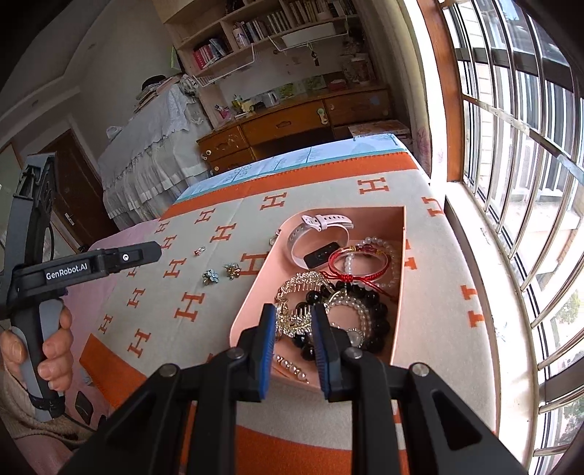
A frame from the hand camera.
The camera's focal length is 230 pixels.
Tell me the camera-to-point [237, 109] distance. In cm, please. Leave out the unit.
140.6

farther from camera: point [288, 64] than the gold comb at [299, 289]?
yes

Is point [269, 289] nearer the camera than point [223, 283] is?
yes

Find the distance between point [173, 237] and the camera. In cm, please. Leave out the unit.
45.5

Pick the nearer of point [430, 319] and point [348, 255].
point [430, 319]

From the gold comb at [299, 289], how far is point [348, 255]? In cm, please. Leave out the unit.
6.5

